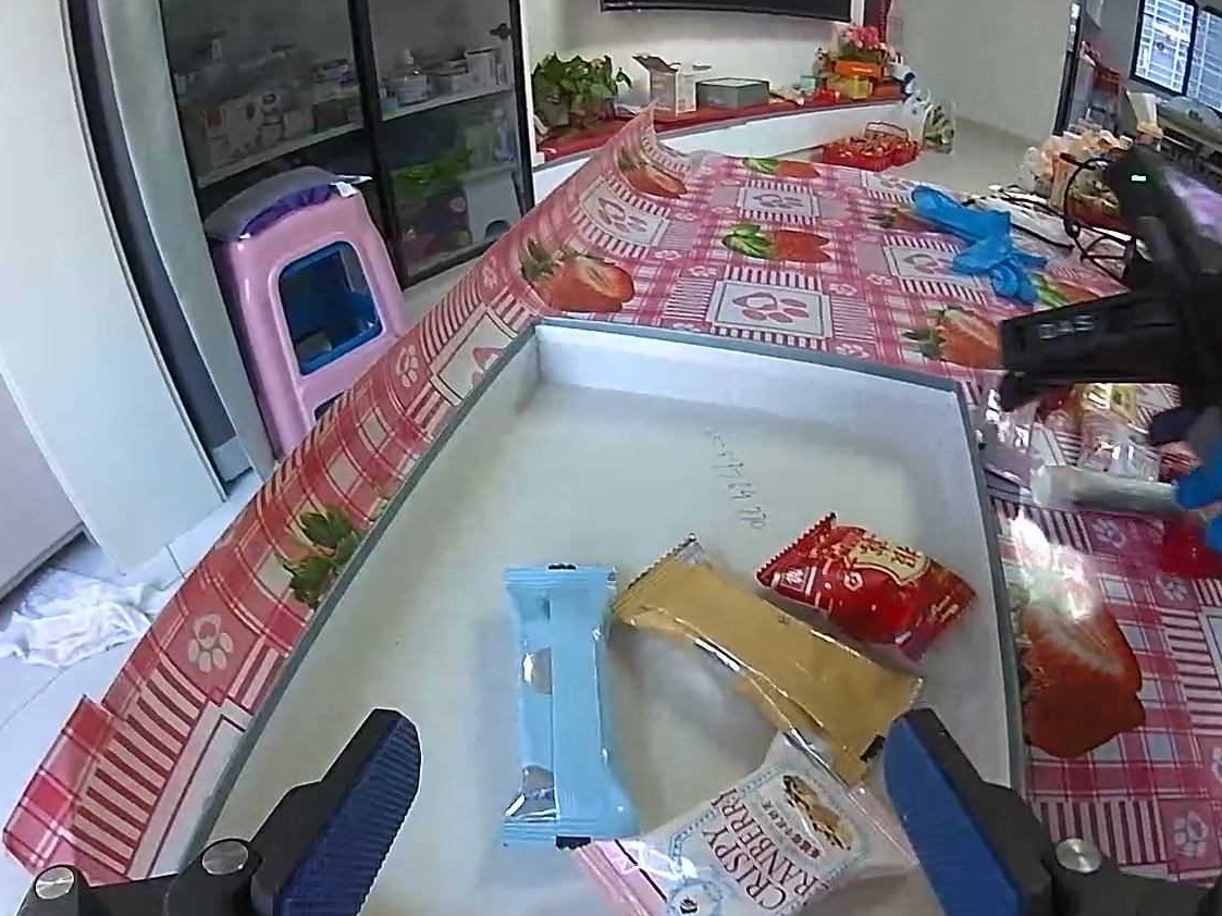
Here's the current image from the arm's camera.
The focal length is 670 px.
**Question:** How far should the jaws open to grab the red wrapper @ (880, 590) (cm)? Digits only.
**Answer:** 3.2

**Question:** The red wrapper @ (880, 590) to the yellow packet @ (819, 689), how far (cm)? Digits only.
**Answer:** 3.7

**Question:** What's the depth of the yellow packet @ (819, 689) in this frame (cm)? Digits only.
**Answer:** 19.0

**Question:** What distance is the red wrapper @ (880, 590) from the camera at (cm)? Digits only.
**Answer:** 20.0

